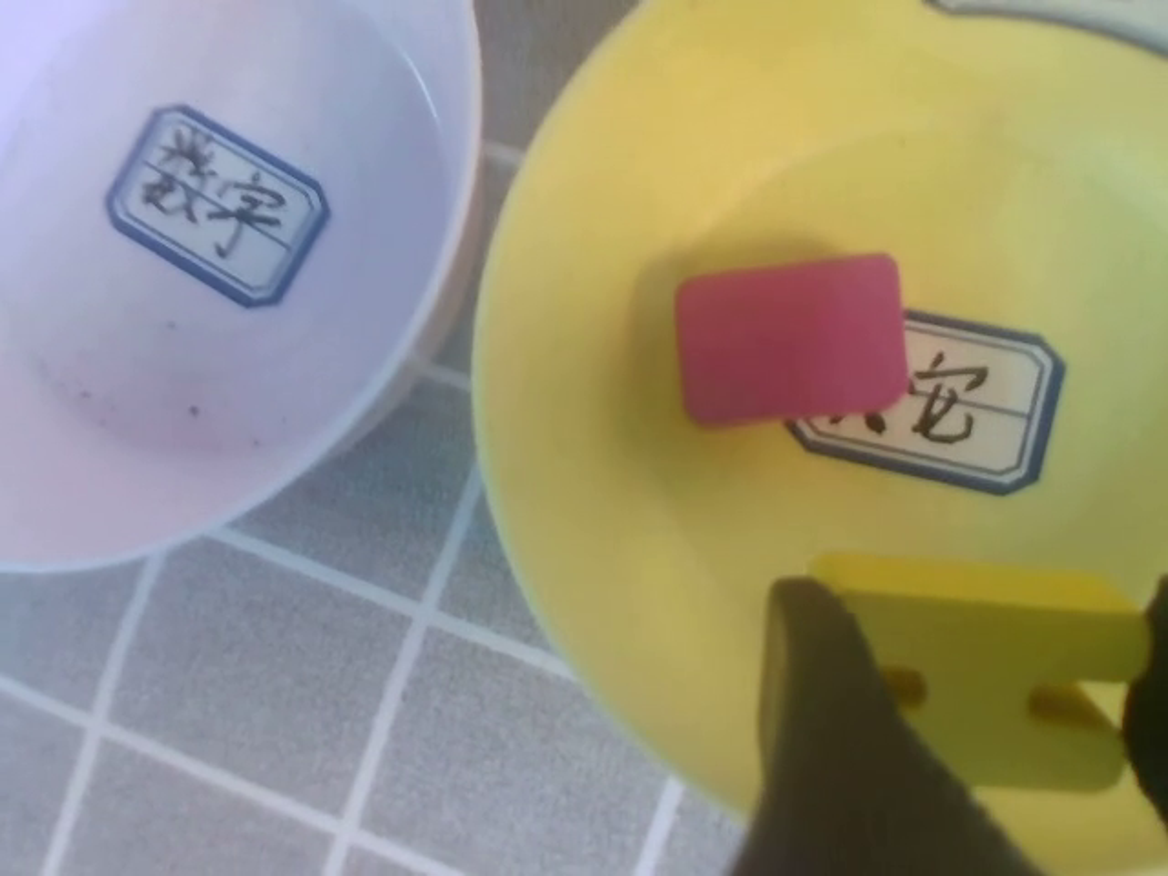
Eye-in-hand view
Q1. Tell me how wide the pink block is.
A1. 2.3 cm.

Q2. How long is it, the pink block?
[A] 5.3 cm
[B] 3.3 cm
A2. [B]

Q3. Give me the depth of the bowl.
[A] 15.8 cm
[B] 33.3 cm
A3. [A]

